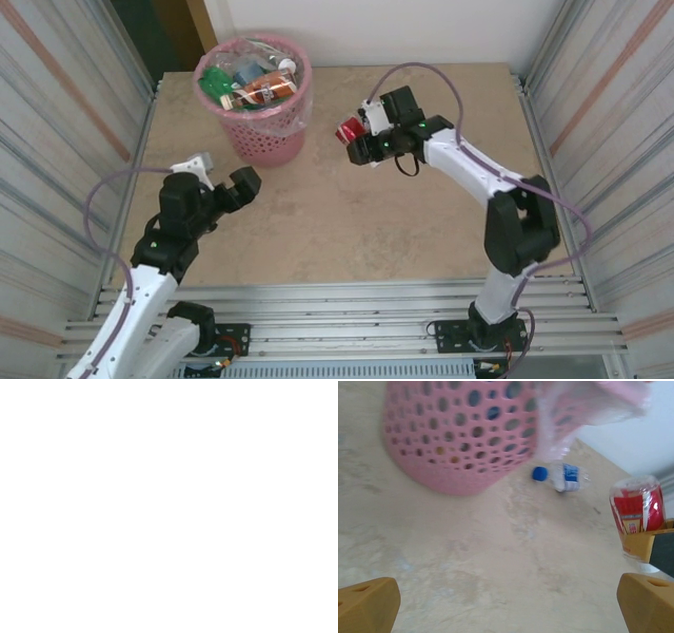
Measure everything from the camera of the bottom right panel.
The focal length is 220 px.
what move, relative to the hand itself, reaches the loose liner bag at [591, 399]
right by 5.9 cm, up by 7.1 cm and forward by 10.0 cm
